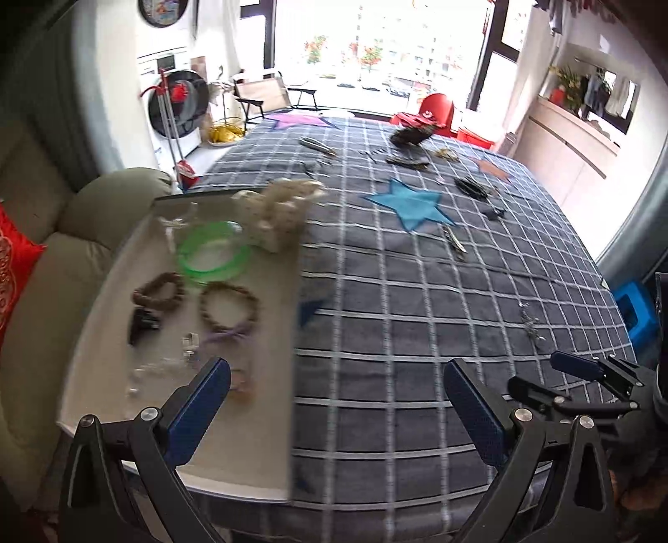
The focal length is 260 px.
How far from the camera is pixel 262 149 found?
41.5 cm

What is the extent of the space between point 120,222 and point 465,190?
2.189 feet

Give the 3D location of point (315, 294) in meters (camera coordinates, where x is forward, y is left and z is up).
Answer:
(0.231, 0.019, -0.007)

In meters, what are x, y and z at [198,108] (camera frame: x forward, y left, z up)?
(1.279, 0.955, 1.228)

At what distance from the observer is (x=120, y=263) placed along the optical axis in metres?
0.206

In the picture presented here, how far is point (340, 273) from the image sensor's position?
24.7 cm

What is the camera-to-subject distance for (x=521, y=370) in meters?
0.194

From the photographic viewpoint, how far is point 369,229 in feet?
0.953

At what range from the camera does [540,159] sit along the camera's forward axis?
133.1 cm

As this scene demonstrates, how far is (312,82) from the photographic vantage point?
1.653 m

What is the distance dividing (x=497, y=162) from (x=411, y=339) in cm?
61.1

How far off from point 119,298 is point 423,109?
2108 millimetres

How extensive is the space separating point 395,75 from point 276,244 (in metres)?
2.194

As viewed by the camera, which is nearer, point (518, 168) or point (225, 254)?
point (225, 254)

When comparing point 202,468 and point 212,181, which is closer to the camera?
point 202,468

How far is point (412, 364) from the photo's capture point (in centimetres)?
19.7

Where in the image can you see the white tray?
(105, 318)

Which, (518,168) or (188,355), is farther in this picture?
(518,168)
